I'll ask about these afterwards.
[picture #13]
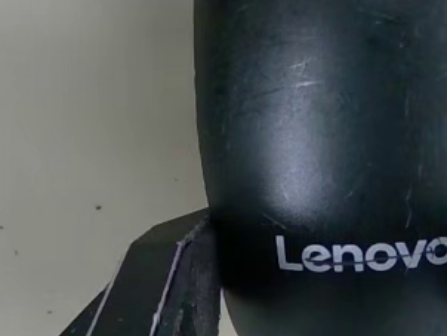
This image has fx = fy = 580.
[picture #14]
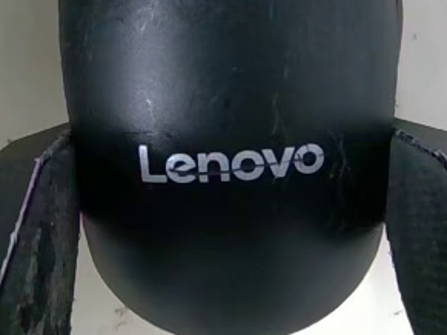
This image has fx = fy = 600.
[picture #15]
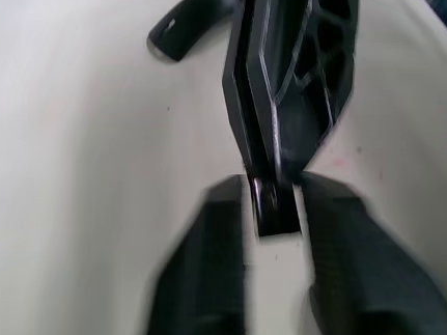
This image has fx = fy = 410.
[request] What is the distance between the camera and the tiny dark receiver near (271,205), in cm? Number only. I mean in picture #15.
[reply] 9.6
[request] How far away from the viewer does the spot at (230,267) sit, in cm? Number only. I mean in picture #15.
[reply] 6.9
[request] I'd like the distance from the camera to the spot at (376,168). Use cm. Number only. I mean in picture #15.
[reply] 27.1
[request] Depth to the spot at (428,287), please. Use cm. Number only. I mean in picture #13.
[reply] 8.0
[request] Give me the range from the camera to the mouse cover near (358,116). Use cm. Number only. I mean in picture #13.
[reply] 8.0
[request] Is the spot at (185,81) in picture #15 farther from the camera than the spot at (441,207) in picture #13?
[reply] Yep.
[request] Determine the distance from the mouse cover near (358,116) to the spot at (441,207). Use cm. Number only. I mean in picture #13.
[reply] 1.8
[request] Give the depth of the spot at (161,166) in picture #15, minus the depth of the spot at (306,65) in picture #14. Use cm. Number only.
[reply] 22.8
